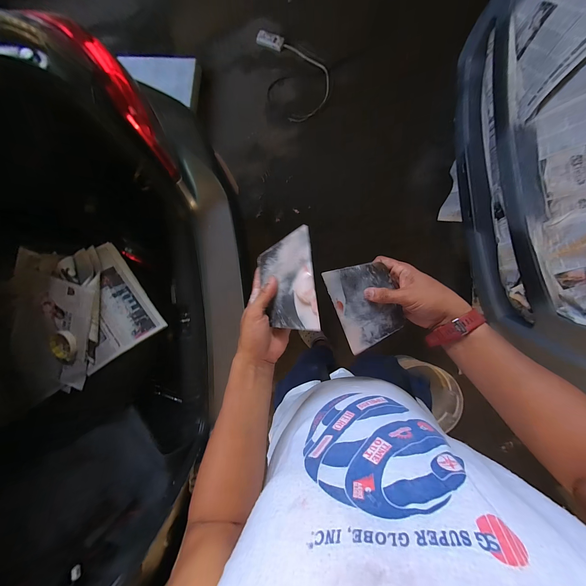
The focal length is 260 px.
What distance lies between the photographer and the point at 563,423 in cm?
29.6

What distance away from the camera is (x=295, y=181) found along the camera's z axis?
1.44 m

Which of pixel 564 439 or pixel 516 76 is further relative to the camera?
pixel 516 76

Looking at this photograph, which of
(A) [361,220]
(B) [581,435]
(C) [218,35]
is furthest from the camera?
(C) [218,35]

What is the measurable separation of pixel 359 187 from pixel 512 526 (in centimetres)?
135.0

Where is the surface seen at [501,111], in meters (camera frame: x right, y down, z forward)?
(0.576, -0.503, 0.705)

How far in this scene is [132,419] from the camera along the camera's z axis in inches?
34.43

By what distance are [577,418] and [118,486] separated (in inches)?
44.14

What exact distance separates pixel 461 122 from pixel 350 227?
610 mm

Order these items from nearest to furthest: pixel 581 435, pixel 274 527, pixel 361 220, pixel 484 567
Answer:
pixel 484 567, pixel 274 527, pixel 581 435, pixel 361 220

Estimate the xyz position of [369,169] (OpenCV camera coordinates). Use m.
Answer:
(0.379, -0.616, 1.271)

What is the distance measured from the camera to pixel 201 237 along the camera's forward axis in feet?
2.82

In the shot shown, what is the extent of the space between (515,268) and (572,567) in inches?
31.27

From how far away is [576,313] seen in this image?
2.034 ft

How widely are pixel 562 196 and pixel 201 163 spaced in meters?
0.98

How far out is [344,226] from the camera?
139.4 cm

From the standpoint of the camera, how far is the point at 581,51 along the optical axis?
54.2cm

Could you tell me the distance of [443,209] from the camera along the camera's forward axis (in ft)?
3.67

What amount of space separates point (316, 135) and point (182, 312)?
1109mm

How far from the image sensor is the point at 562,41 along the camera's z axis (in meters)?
0.56

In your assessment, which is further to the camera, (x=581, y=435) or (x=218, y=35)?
(x=218, y=35)

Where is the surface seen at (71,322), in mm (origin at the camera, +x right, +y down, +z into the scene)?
(-659, 87, 761)

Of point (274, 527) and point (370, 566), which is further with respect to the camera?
point (274, 527)
